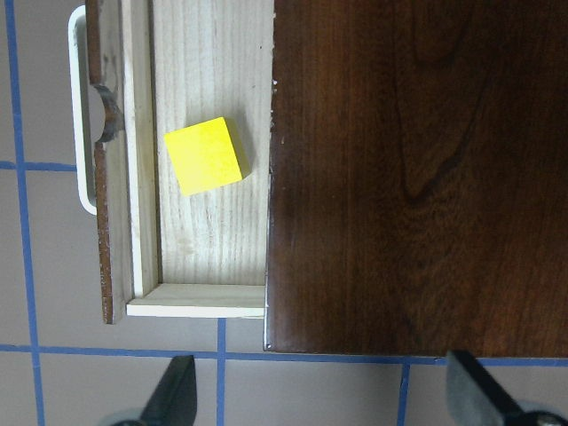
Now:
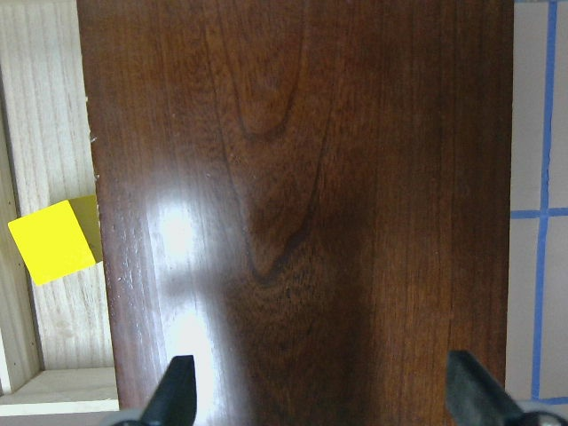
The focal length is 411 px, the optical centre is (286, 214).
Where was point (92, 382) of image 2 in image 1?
[215, 294]
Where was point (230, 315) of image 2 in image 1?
[378, 231]
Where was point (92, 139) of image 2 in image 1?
[274, 55]
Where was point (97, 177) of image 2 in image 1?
[274, 90]
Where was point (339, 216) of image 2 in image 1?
[491, 147]
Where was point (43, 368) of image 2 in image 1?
[162, 281]
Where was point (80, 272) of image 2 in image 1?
[207, 193]
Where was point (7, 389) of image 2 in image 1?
[139, 293]
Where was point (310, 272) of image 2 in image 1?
[456, 197]
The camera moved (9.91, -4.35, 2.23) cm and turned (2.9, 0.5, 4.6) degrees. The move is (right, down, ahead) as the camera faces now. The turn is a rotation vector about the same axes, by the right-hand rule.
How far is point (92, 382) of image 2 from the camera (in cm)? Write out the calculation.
In image 1: (215, 294)
Lens distortion: small
Without the rotation = (215, 294) rotated by (-2.9, -0.5, -4.6) degrees = (218, 322)
Parallax in x = 218 - 92 = 126 px
Pixels from centre = 218 - 286 = -68 px
Depth = (focal length * move right - pixels from centre * move ahead) / parallax = (411 * 9.91 - (-68) * 2.23) / 126 = (4073.01 - (-151.64)) / 126 = 4224.65 / 126 = 33.5 cm
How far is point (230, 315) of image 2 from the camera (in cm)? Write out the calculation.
In image 1: (378, 231)
Lens distortion: small
Without the rotation = (378, 231) rotated by (-2.9, -0.5, -4.6) degrees = (376, 245)
Parallax in x = 376 - 230 = 146 px
Pixels from centre = 376 - 286 = 90 px
Depth = (focal length * move right - pixels from centre * move ahead) / parallax = (411 * 9.91 - 90 * 2.23) / 146 = (4073.01 - 200.7) / 146 = 3872.31 / 146 = 26.5 cm
